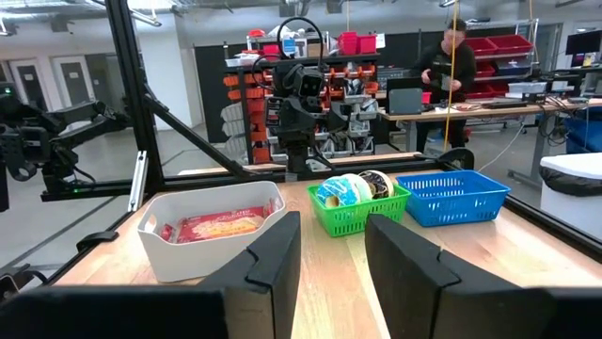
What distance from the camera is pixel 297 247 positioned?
0.090 m

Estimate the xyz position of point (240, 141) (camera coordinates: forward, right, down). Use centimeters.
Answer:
(334.5, -68.7, -32.7)

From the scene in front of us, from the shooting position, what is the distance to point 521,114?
7.310 ft

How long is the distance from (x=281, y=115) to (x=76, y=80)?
5.143m

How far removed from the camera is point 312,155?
78.4cm

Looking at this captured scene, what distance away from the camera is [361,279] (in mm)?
385

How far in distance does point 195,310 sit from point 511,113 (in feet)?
8.945

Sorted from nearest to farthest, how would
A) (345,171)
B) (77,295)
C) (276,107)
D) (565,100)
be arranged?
(77,295) < (276,107) < (345,171) < (565,100)

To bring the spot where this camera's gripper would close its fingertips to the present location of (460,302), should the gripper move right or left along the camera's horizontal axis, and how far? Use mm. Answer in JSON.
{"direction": "right", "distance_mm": 17}

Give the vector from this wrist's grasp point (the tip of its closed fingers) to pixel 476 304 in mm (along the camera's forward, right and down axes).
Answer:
(-61, 17, 3)

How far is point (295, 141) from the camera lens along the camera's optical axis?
743 millimetres

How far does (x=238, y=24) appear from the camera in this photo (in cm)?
447.8

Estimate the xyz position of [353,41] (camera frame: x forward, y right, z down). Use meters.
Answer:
(2.240, 0.372, -0.957)

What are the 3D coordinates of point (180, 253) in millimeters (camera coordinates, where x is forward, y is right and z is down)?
(388, -157, 105)

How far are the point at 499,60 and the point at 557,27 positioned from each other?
3.861ft

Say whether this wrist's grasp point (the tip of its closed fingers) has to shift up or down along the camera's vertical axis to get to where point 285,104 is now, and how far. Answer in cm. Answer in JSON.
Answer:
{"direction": "up", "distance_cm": 13.8}

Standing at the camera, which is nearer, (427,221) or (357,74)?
(427,221)

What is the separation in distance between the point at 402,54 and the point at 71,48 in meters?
4.660

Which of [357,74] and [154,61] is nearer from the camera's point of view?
[357,74]

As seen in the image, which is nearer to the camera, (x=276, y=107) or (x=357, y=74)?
(x=276, y=107)

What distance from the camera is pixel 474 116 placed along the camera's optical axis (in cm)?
220.5

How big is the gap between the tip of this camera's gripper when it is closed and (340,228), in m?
0.382

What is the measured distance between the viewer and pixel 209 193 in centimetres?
50.9

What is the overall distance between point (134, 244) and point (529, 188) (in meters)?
3.050

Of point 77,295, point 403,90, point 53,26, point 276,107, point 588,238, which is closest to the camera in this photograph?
point 77,295

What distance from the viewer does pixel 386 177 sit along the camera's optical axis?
1.746 feet

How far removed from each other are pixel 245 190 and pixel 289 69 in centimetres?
26.5
